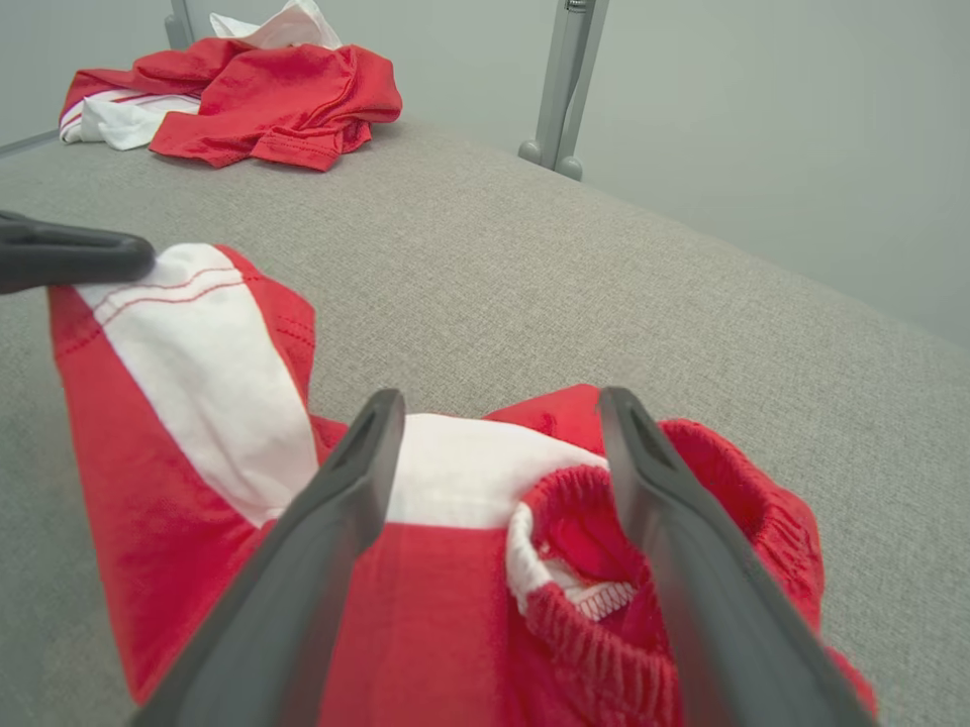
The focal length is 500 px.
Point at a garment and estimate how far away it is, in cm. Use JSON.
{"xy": [297, 99], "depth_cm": 38.6}
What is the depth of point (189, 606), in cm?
12.3
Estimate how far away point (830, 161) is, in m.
0.540
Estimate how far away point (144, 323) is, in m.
0.121
